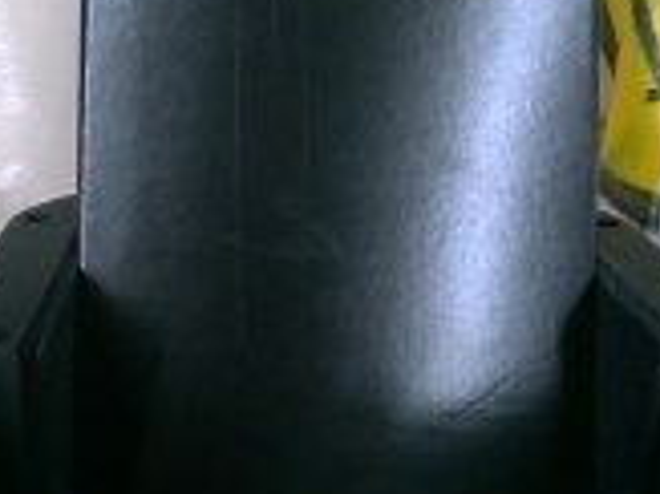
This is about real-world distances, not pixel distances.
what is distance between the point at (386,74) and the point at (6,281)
4.3 cm
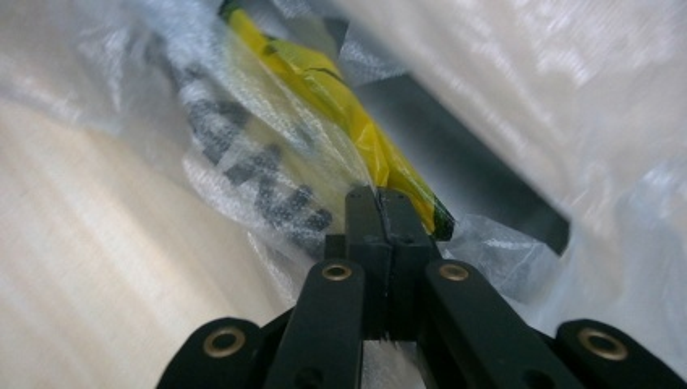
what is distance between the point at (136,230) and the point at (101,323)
3.9 cm
